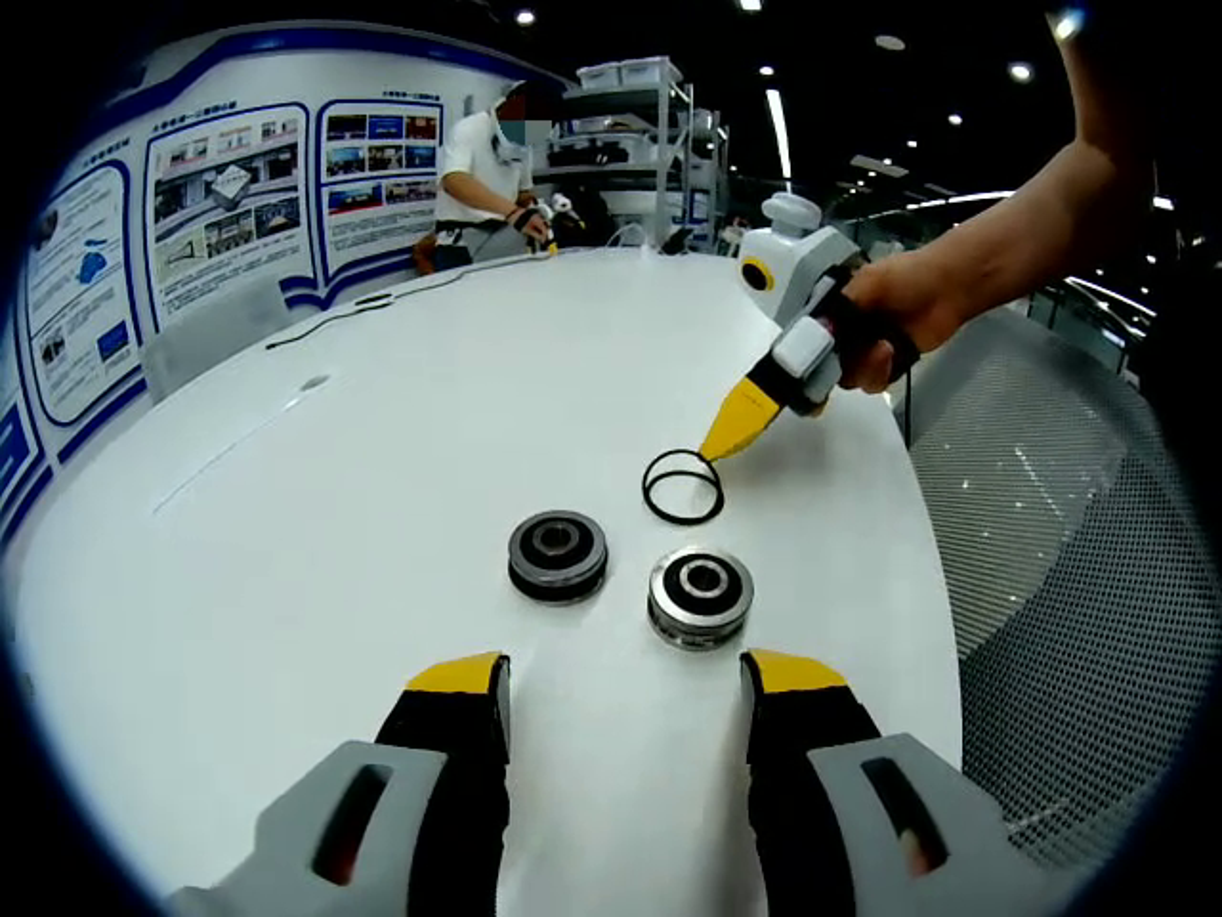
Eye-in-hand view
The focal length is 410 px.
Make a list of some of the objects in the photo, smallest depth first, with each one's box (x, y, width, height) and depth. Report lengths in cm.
- round metal bearing: [647, 546, 107, 104], 14.1 cm
- round metal bearing: [508, 510, 99, 94], 15.8 cm
- black rubber ring: [508, 558, 99, 46], 16.1 cm
- white storage bin: [552, 132, 105, 32], 184.4 cm
- white storage bin: [601, 191, 83, 33], 238.5 cm
- white storage bin: [689, 157, 27, 30], 265.8 cm

